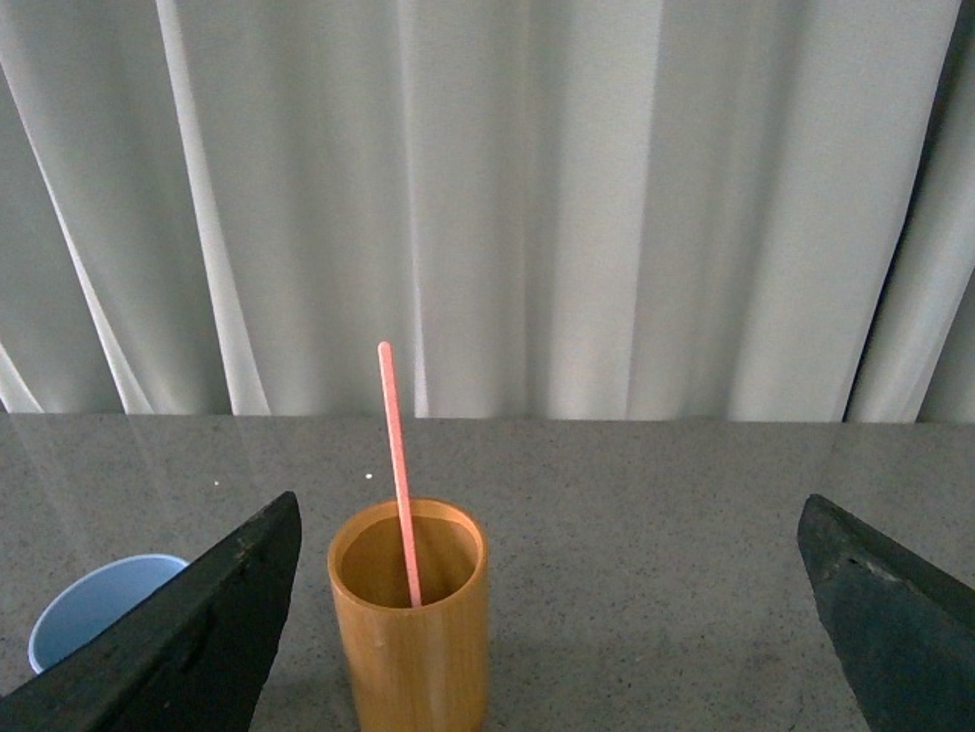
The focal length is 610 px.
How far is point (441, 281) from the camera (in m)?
0.57
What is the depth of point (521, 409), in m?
0.67
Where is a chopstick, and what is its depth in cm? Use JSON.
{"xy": [399, 465], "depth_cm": 33.2}
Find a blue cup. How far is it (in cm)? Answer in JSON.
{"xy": [92, 603], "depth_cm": 32.9}
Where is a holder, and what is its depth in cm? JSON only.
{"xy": [409, 632], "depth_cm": 28.1}
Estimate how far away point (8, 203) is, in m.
0.56
